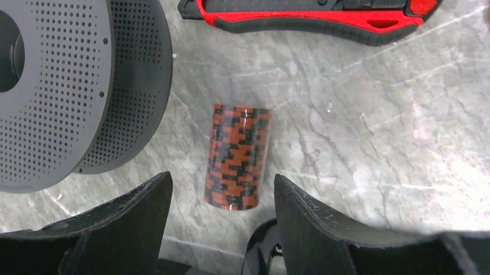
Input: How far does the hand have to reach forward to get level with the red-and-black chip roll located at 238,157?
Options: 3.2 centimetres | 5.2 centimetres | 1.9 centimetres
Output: 1.9 centimetres
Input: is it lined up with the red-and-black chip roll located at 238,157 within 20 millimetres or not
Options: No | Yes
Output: Yes
